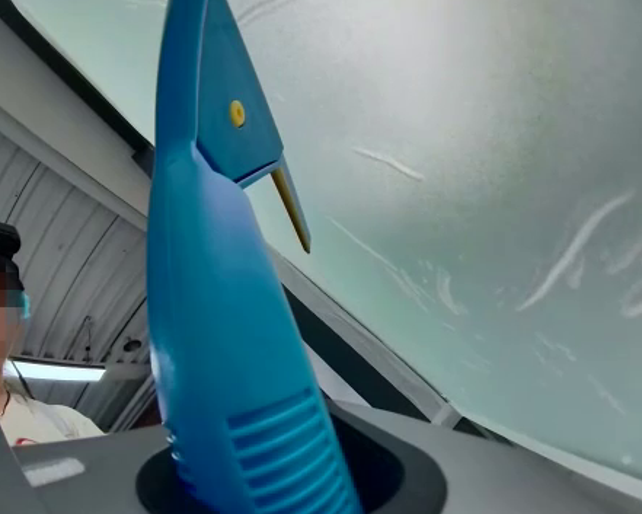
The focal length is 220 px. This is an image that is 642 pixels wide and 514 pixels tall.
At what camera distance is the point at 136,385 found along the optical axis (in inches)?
86.83

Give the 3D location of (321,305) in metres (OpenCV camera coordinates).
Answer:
(0.001, 0.108, 0.496)

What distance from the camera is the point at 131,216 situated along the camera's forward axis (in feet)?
4.171

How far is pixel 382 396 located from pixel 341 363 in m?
0.115

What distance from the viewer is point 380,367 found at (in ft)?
1.389

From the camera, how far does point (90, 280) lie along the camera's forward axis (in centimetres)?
131.0

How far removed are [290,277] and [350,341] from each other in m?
0.207

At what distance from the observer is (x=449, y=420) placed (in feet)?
1.159

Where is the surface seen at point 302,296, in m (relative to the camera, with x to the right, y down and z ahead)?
(-0.044, 0.091, 0.513)

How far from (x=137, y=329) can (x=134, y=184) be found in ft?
5.839

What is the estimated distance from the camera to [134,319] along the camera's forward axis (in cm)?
186.4

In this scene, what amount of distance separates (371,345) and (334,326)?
0.092 m

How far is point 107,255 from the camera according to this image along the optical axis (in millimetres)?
1372

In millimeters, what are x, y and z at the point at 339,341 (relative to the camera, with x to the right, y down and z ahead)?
(44, 183, 463)

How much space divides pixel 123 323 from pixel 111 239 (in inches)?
40.82

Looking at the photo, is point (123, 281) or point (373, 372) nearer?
point (373, 372)

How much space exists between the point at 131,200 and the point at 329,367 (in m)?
1.581

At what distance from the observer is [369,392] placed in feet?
1.396

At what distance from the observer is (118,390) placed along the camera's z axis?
197.7cm
